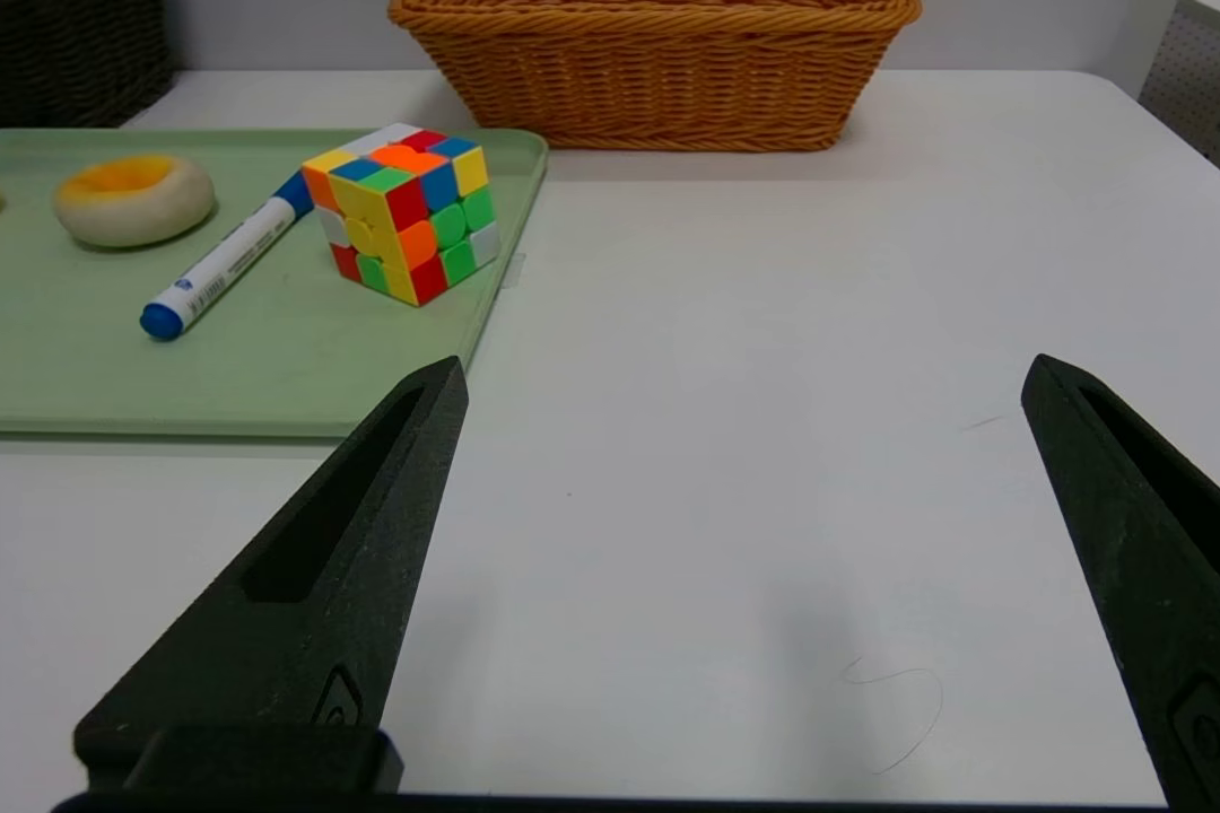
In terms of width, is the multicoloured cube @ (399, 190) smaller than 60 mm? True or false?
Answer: False
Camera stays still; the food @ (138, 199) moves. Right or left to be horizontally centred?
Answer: right
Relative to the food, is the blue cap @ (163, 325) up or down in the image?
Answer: down
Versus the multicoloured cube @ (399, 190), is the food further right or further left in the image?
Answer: left
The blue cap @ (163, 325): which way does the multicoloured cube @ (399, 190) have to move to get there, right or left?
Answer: left
